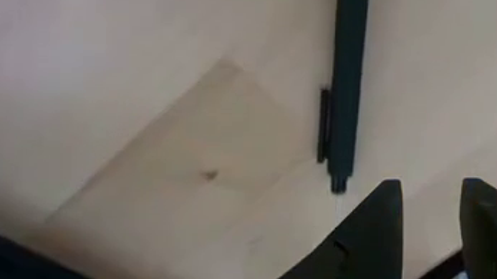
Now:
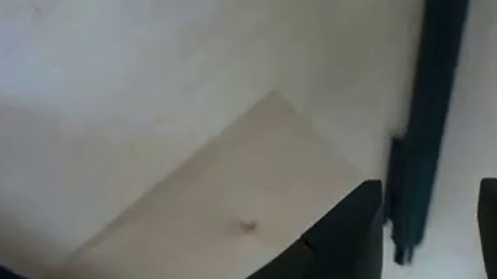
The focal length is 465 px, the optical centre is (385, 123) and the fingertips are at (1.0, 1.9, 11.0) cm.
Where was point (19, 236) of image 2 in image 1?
[3, 203]
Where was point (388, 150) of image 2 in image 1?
[319, 99]
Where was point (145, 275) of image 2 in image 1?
[119, 229]
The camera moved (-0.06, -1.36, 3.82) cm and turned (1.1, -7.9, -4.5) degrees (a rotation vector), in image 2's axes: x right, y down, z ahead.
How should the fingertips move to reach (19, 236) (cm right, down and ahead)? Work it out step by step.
Same point in image 1: (3, 203)
Lens distortion: small
Corrected for the turn = (3, 203) rotated by (-1.1, 7.9, 4.5) degrees = (94, 179)
Disparity in x = 94 - 19 = 75 px
Pixels from centre = 94 - 385 = -291 px
Depth = (focal length * move right - pixels from centre * move ahead) / disparity = (465 * (-0.06) - (-291) * 3.82) / 75 = (-27.9 - (-1111.62)) / 75 = 1083.72 / 75 = 14.4 cm
Right of the camera ≈ -11.5 cm
Down from the camera ≈ 3.6 cm
From the fingertips = (right, down, depth) - fingertips = (-11.5, 3.6, 14.4) - (1.0, 1.9, 11.0) = (-12.5, 1.7, 3.4) cm
Between the fingers? no
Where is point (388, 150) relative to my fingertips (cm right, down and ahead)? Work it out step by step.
Same point in image 1: (319, 99)
Lens distortion: small
Corrected for the turn = (319, 99) rotated by (-1.1, 7.9, 4.5) degrees = (385, 106)
Disparity in y = 106 - 150 = -44 px
Pixels from centre = 106 - 123 = -17 px
Depth = (focal length * move down - pixels from centre * move ahead) / disparity = (465 * (-1.36) - (-17) * 3.82) / (-44) = (-632.4 - (-64.94)) / (-44) = -567.46 / (-44) = 12.9 cm
Right of the camera = (x - centre x) * depth / focal length = (388 - 385) * 12.9 / 465 = 0.1 cm
Down from the camera = (y - centre y) * depth / focal length = (150 - 123) * 12.9 / 465 = 0.7 cm
From the fingertips = (right, down, depth) - fingertips = (0.1, 0.7, 12.9) - (1.0, 1.9, 11.0) = (-0.9, -1.2, 1.9) cm
Between the fingers? no
